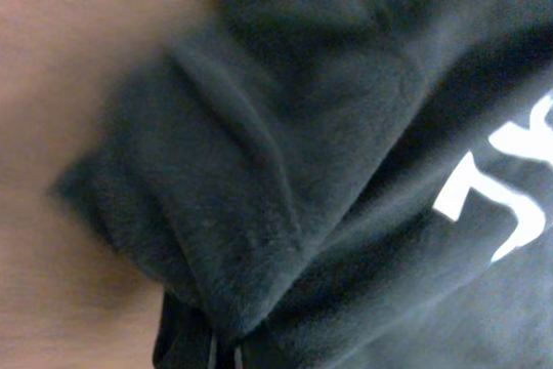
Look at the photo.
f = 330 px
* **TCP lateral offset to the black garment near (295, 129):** Right: 1.2 in.
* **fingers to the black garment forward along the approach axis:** 3.2 in.
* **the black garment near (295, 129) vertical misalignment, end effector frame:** Up: 1.1 in.
